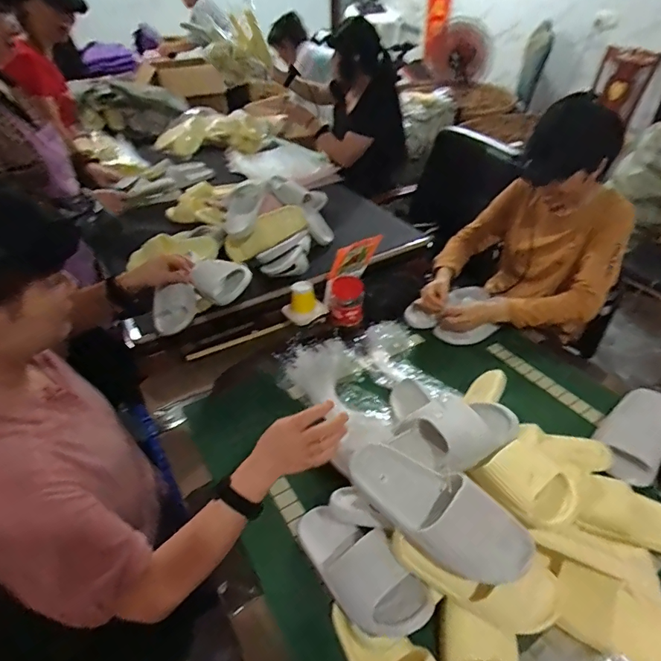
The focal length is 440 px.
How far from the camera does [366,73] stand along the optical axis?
5.518ft

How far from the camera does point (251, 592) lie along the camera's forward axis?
0.691 metres

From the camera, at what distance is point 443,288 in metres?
1.154

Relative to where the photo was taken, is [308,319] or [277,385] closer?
[277,385]

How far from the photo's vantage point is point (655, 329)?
186.7cm

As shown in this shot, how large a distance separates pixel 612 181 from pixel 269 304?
174.2cm

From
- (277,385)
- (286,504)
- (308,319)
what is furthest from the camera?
(308,319)

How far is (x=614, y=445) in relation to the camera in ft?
2.738

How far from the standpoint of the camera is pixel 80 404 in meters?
0.716

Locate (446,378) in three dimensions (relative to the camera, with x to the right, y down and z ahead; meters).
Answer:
(0.290, 0.120, 1.110)

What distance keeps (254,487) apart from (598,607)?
1.607 ft

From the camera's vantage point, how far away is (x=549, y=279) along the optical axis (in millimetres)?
1187

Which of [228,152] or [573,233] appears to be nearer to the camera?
[573,233]

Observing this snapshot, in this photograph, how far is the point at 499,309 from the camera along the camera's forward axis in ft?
3.641

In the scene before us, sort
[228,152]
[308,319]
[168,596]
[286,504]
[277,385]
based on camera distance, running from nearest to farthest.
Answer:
[168,596]
[286,504]
[277,385]
[308,319]
[228,152]

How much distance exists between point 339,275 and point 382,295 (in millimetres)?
179

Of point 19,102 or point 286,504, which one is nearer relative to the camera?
point 286,504

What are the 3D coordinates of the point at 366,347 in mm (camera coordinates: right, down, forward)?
(88, 41, 1073)

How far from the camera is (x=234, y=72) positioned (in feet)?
5.753

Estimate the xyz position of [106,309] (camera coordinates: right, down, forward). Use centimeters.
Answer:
(-48.4, -4.6, 95.8)

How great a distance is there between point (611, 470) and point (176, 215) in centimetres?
141.8

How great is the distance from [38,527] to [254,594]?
334mm

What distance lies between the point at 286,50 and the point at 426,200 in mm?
1330
